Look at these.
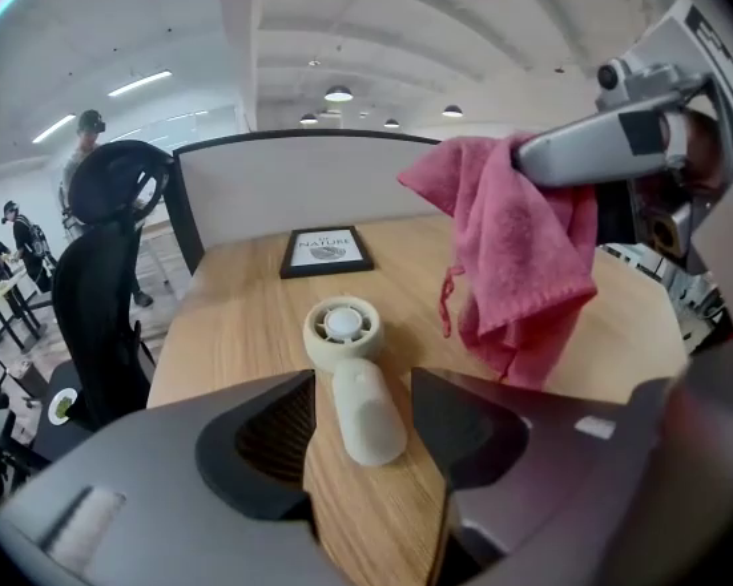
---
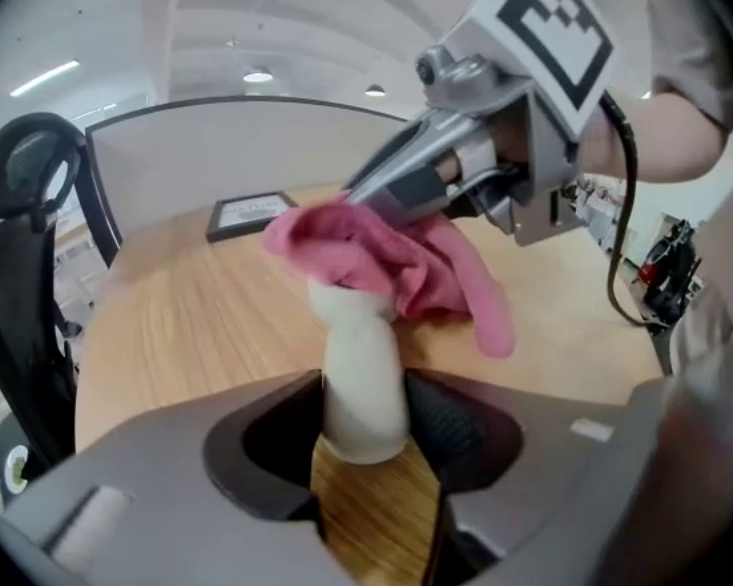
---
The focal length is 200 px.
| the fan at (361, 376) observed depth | 0.3ft |
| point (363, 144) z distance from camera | 1.9ft |
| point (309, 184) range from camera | 1.7ft |
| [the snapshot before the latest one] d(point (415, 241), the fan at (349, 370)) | 1.2ft |
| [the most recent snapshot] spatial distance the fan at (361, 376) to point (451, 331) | 0.3ft |
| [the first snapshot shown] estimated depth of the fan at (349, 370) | 0.5ft |
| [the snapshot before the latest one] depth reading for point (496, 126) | 13.0ft |
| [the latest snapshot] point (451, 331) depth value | 0.5ft |
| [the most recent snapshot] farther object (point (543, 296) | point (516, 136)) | point (543, 296) |
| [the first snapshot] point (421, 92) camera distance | 14.6ft |
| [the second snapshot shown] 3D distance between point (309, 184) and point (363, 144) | 0.9ft |
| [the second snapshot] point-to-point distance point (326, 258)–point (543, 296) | 0.8ft |
